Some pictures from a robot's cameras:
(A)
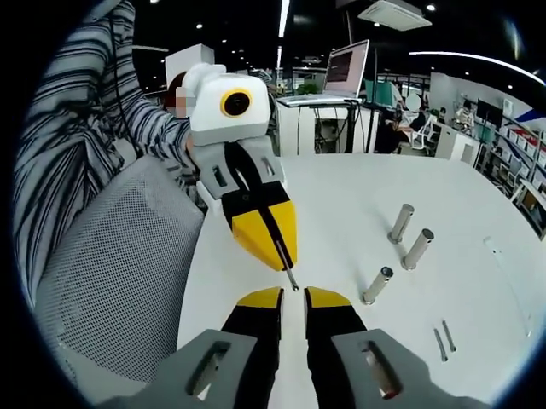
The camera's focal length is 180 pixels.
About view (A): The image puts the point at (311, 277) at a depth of 8 in.
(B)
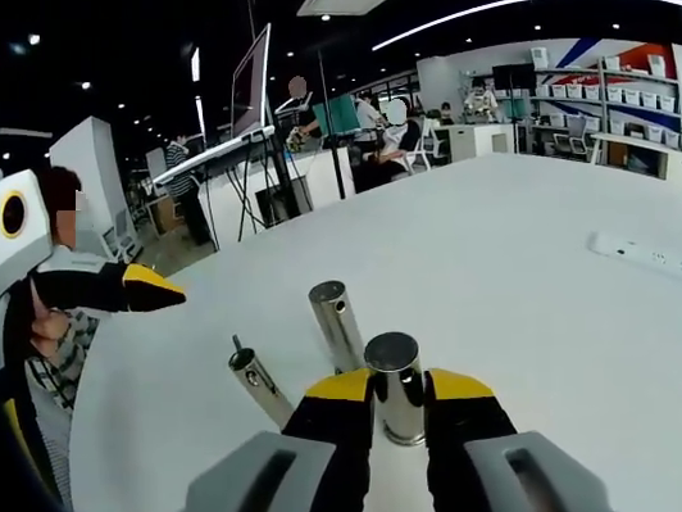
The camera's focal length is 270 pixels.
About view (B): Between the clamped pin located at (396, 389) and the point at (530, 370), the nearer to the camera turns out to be the clamped pin located at (396, 389).
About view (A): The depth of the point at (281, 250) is 5 in.
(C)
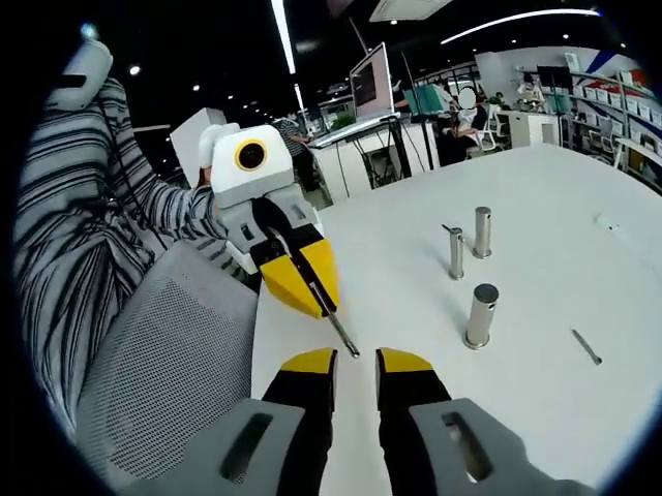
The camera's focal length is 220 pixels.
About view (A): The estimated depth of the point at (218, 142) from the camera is 6 in.
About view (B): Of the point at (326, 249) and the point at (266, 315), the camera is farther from the point at (326, 249).
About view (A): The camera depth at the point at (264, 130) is 7 in.
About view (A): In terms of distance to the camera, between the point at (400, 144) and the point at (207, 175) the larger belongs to the point at (400, 144).
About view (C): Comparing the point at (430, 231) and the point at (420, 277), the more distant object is the point at (430, 231).
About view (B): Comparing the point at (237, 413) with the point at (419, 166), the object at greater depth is the point at (419, 166).
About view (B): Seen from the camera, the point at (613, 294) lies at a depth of 5 in.
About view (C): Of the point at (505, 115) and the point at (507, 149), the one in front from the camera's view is the point at (505, 115).
